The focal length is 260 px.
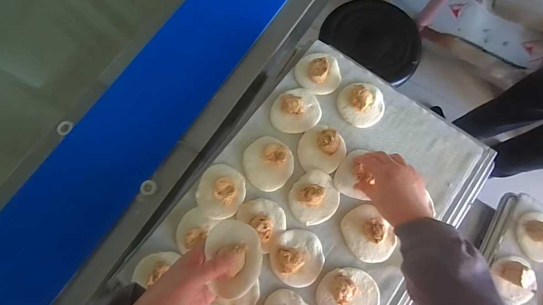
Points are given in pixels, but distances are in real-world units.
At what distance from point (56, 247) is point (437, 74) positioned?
1785mm

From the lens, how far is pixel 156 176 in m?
0.548

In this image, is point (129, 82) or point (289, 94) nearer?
point (289, 94)

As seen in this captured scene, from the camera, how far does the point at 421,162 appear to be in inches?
19.87

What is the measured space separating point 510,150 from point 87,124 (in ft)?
5.374

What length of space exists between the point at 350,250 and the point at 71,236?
1.963ft

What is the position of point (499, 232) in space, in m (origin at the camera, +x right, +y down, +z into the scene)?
(0.469, 0.165, 0.546)

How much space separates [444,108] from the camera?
1.497 metres

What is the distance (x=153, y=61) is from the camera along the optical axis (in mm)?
630

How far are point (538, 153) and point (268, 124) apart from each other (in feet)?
3.999

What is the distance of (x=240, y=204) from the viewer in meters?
0.482

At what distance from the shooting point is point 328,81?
20.55 inches

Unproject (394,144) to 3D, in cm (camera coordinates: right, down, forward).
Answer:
(23.8, -1.5, 51.1)

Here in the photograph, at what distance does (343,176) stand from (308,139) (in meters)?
0.094

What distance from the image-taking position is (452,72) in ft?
4.804

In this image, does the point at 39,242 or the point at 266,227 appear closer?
the point at 266,227

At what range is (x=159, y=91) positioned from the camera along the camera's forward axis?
663 mm

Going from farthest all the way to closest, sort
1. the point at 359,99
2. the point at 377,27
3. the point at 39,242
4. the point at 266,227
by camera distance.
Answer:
the point at 377,27 > the point at 39,242 > the point at 359,99 > the point at 266,227

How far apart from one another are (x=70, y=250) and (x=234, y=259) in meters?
0.482

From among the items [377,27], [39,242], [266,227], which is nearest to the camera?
[266,227]

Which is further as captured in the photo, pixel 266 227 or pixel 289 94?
pixel 289 94

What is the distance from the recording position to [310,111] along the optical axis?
0.515 m

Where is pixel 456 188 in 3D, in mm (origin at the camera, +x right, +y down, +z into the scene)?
(343, 67, 491)
